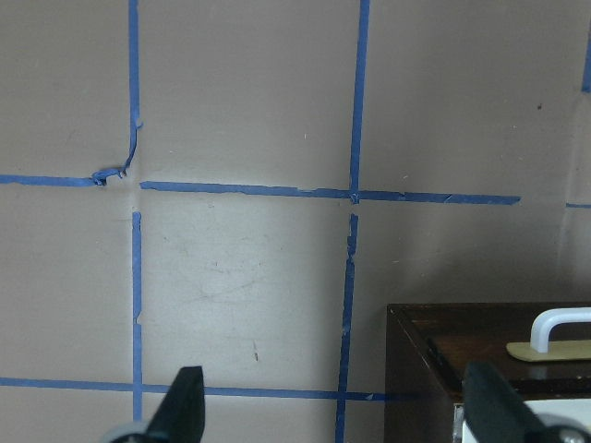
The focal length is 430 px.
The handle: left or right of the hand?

Right.

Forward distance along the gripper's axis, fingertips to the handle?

17.1 cm.

